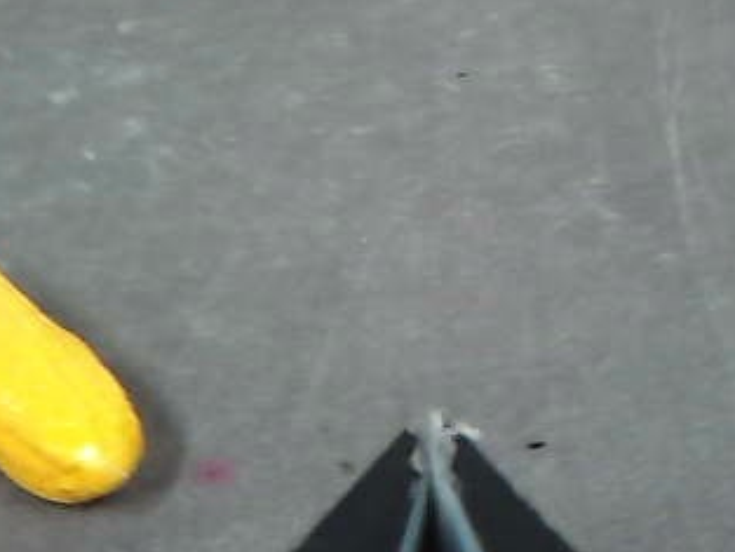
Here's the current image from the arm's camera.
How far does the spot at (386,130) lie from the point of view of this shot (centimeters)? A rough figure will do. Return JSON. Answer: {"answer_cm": 45}
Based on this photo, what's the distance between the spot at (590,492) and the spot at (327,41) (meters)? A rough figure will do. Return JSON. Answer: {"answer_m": 0.32}
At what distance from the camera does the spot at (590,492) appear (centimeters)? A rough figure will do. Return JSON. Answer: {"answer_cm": 28}
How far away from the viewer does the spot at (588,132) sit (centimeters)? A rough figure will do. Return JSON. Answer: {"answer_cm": 44}
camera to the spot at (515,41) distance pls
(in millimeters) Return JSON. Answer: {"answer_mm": 519}
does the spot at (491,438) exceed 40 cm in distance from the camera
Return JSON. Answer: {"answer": false}
